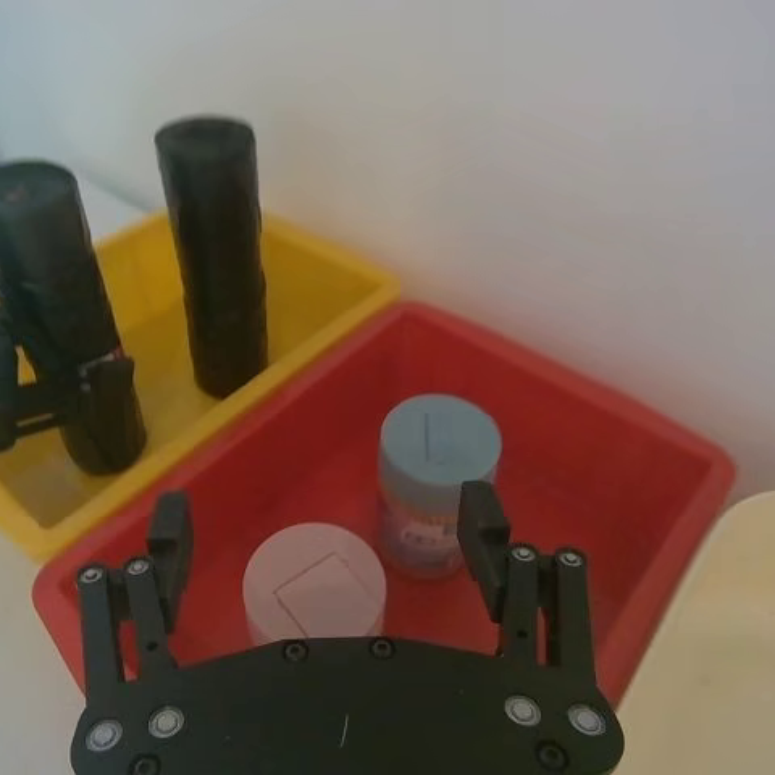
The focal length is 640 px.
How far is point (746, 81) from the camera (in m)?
0.222
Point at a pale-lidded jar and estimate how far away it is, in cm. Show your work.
Location: (315, 596)
Edge pixels: (243, 586), (385, 576)
Apparent size = √((385 - 243)² + (586 - 576)²) = 142 px
Actual size ≈ 4.8 cm
Depth = focal length × actual size / apparent size = 640 × 4.8 / 142 = 21.6 cm
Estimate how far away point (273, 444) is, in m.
0.301
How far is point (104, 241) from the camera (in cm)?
39.9
